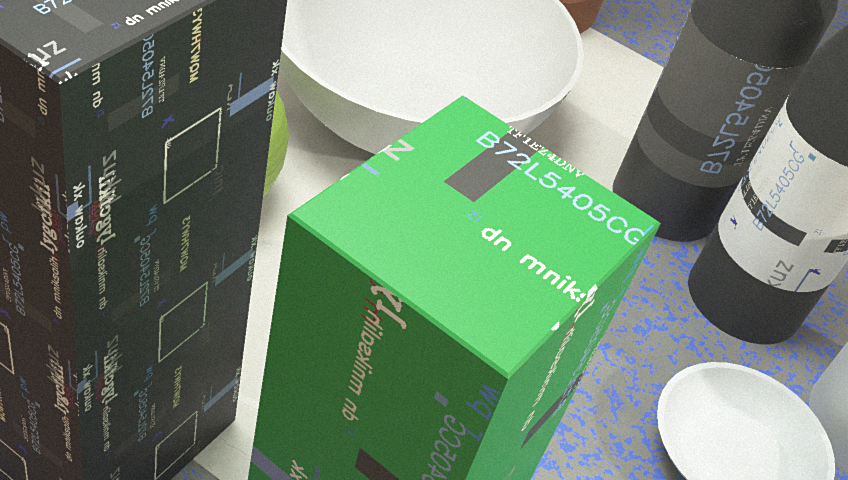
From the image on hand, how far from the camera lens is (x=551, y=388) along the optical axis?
0.956ft

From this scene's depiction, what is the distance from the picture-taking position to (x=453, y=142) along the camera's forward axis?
285 millimetres

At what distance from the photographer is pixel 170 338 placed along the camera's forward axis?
1.124 feet

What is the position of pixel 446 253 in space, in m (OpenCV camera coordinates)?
(0.005, 0.003, 0.256)

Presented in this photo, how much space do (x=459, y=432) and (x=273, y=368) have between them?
6.5cm

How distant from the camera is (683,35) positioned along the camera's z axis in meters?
0.504

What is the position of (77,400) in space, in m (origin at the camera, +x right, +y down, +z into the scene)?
(-0.102, 0.047, 0.314)

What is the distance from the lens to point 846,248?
479 mm

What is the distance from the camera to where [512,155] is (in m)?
0.286

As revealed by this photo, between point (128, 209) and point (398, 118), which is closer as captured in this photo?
point (128, 209)

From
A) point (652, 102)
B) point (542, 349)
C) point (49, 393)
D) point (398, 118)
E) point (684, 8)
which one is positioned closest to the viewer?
point (542, 349)

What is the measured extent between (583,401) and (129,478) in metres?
0.203

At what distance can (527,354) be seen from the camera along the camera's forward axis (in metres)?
0.240

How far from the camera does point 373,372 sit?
266 millimetres

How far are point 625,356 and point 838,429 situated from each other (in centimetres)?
9.8

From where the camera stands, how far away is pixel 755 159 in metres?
0.487

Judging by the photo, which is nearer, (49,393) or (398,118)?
(49,393)

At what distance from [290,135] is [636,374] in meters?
0.215

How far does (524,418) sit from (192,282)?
11.6 cm

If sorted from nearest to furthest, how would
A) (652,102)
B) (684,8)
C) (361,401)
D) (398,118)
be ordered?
1. (361,401)
2. (398,118)
3. (652,102)
4. (684,8)

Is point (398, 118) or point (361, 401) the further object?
point (398, 118)

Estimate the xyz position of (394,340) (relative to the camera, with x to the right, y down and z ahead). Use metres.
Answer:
(-0.007, 0.024, 0.254)

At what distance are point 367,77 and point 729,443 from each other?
276 mm
